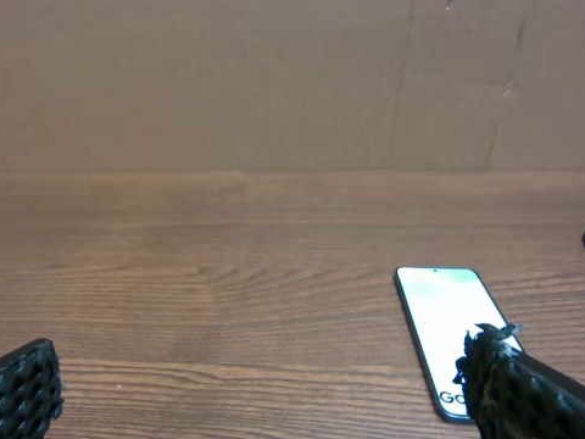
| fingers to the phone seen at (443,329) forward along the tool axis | 17.3 cm |
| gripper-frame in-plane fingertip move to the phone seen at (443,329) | Right: 15.3 cm, down: 14.5 cm |
